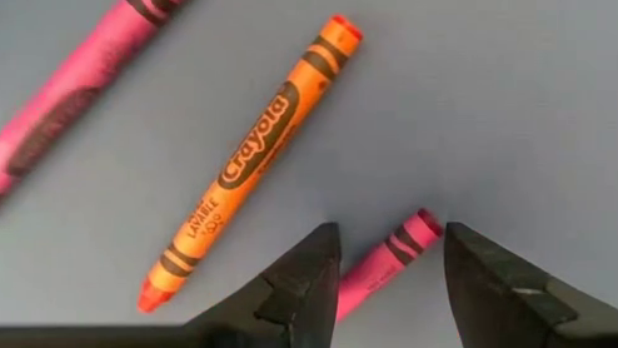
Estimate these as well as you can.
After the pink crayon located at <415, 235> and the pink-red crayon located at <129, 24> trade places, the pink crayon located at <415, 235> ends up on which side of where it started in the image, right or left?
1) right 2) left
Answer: 2
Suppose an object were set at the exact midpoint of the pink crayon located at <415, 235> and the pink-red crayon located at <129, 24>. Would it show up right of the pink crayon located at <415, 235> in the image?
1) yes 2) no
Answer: 2
